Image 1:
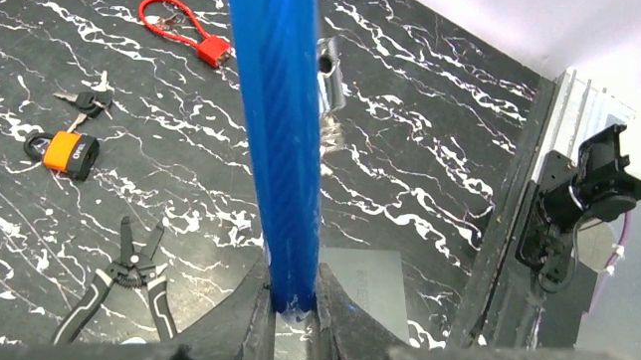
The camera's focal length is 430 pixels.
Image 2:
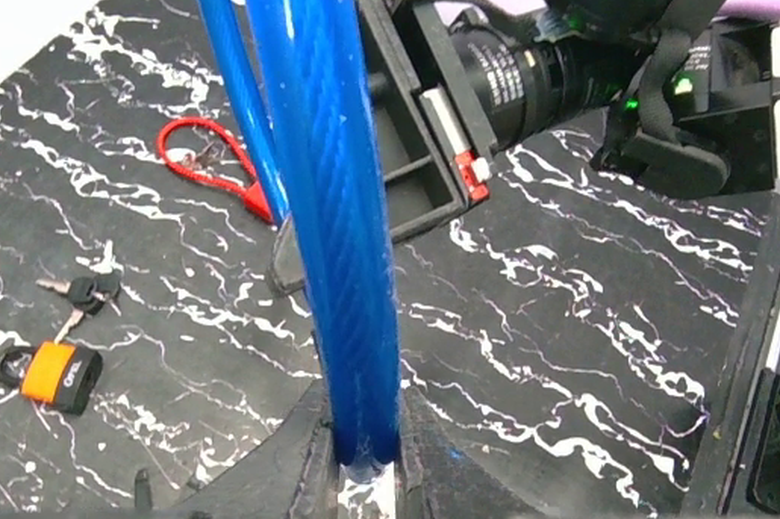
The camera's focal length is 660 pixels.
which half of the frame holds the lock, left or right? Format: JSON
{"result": "left"}
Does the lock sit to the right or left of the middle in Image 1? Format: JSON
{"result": "left"}
